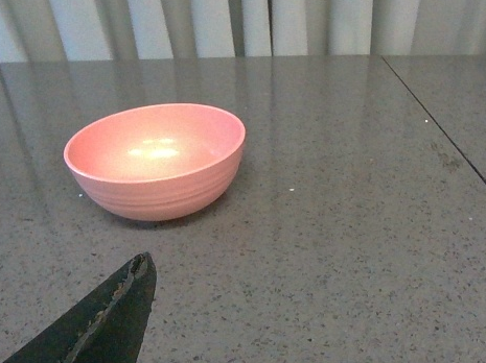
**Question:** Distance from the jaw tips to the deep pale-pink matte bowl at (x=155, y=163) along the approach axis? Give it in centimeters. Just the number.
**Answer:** 26.7

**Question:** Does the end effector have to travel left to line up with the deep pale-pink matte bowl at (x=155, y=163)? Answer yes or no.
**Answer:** Yes.

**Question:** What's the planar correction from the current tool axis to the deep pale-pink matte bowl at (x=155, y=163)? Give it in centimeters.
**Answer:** left: 12.4, then down: 12.2

